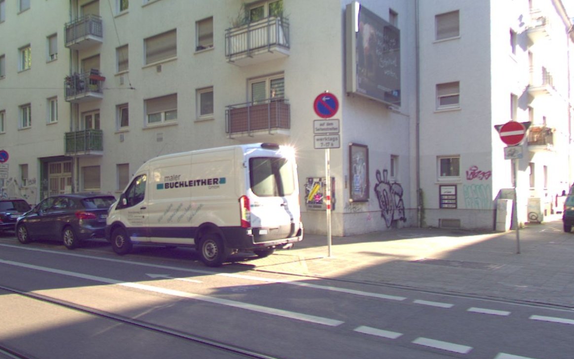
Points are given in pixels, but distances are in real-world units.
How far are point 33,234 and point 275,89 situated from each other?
9.48 metres

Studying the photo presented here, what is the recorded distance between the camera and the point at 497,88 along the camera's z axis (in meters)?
20.2

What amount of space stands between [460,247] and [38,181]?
22332mm

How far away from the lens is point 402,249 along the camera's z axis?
1353 centimetres

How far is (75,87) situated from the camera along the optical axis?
23351mm

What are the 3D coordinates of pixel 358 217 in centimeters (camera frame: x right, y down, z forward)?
(233, 123, 1679)

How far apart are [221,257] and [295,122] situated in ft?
25.4

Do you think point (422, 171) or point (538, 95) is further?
point (538, 95)

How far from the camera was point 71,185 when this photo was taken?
79.4 feet

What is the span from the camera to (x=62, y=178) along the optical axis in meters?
25.6

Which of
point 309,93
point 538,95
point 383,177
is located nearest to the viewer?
point 309,93

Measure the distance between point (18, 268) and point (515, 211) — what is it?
57.3 ft

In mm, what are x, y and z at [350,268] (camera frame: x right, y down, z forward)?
(1243, 1745, 10159)

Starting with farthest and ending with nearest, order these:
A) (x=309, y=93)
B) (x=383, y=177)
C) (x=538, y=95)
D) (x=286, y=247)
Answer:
(x=538, y=95) → (x=383, y=177) → (x=309, y=93) → (x=286, y=247)

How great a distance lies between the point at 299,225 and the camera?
1113 centimetres

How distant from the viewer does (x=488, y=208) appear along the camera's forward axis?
63.2ft

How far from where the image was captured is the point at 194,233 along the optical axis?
412 inches

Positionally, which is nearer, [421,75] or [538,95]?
[421,75]

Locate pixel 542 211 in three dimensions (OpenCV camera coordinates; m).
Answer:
(10.69, 1.32, 22.67)

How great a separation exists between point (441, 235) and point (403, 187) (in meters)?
3.10

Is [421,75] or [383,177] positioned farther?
[421,75]

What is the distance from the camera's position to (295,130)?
1683 cm

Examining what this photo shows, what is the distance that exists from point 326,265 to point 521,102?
17.1 meters
